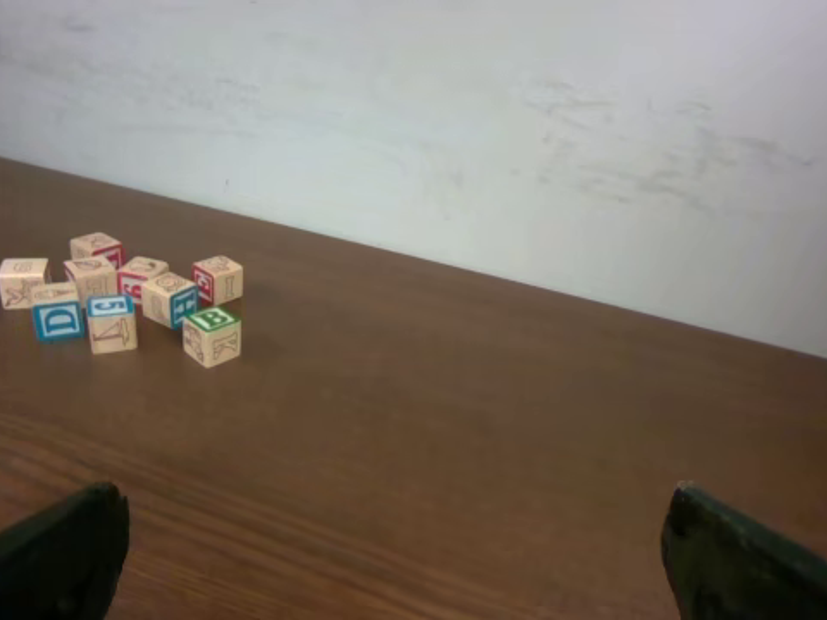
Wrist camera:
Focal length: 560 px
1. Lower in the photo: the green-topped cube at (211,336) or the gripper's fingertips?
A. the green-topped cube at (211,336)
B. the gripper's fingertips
B
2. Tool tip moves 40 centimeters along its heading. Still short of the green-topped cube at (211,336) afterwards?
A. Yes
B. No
B
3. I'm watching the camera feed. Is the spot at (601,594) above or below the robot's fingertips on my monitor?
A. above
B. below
B
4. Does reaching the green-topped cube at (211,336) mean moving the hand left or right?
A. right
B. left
B
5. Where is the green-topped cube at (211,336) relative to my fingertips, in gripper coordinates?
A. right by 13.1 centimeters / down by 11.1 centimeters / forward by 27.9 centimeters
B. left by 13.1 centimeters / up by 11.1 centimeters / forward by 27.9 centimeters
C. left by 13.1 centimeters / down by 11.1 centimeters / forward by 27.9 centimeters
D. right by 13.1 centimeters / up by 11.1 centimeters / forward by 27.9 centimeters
C
